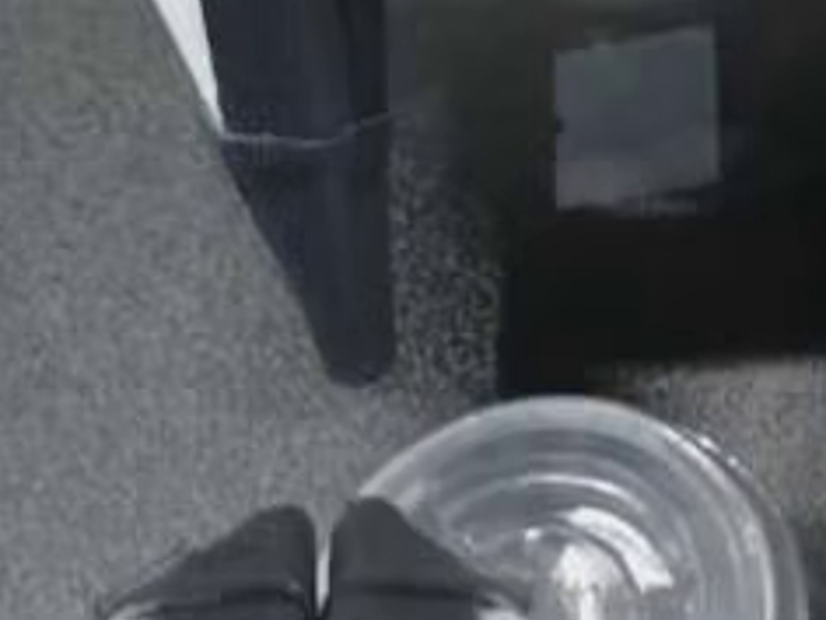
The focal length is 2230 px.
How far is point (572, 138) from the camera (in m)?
0.256
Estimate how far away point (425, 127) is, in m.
0.265
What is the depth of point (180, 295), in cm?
26.8
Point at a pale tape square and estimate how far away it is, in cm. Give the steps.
Pixel: (628, 113)
Endpoints: (558, 119), (719, 119)
Apparent span = 719 - 558 = 161 px
True span ≈ 1.9 cm
Depth = focal length × true span / apparent span = 2230 × 1.9 / 161 = 26.3 cm
